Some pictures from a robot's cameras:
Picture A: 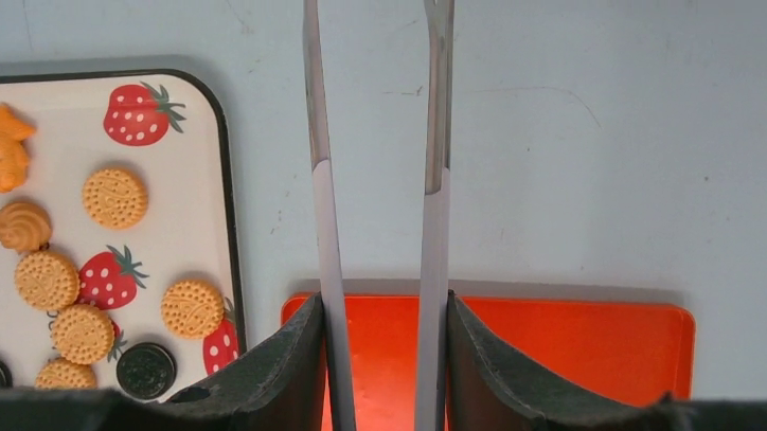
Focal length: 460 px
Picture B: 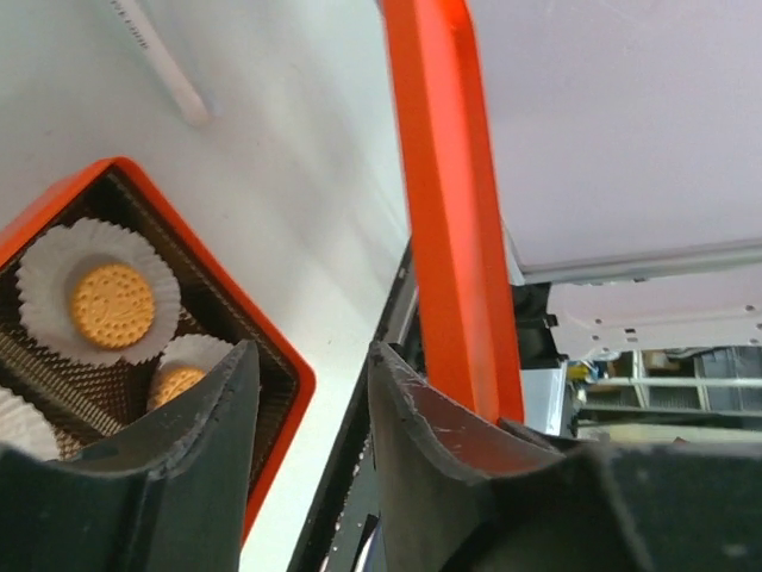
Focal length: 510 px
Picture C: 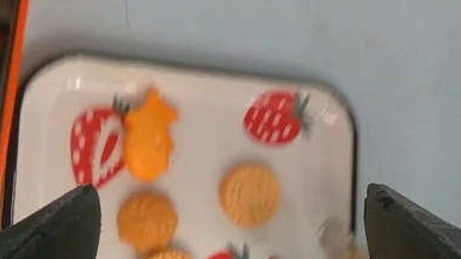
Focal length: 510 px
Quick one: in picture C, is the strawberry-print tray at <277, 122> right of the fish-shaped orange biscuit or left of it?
right
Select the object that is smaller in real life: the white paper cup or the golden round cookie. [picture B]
the golden round cookie
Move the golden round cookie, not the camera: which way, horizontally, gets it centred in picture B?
right
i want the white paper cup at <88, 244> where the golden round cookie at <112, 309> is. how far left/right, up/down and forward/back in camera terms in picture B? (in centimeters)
1.0 centimeters right, 3.6 centimeters down, 0.9 centimeters forward
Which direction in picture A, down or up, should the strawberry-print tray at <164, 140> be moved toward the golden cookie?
down
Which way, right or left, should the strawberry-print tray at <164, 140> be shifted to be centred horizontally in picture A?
right
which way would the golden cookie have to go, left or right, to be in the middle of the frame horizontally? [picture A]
right
